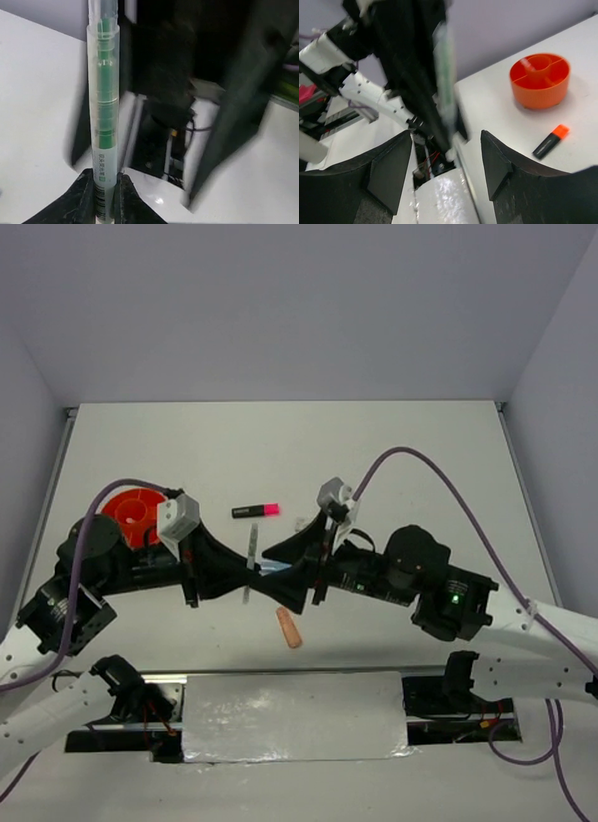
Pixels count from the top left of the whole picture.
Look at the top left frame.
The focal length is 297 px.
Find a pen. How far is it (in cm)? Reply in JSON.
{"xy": [103, 113], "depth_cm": 10.8}
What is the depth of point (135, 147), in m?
0.597
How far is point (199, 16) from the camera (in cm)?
15.7
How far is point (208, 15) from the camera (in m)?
0.154
